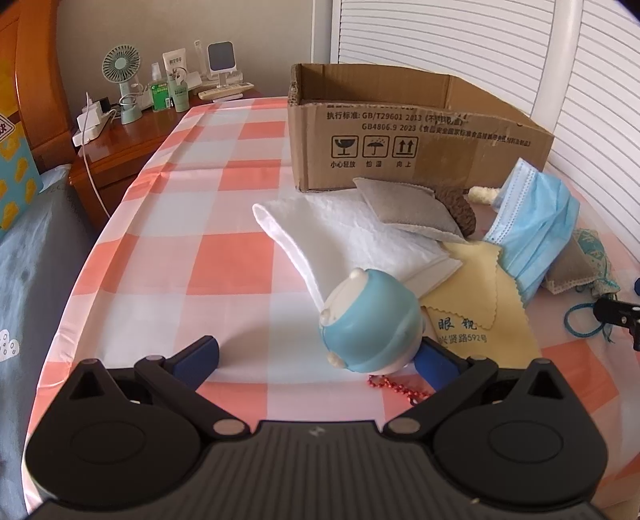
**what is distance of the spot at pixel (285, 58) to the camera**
Around 80.9 cm.

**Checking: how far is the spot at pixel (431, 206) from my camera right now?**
Around 18.0 cm.

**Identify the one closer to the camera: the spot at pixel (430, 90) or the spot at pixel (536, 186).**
The spot at pixel (536, 186).

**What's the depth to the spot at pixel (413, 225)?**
Around 16.1 cm.

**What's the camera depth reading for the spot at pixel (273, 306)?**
Around 16.4 cm.

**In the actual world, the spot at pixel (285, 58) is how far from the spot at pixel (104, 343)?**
Around 99.2 cm.

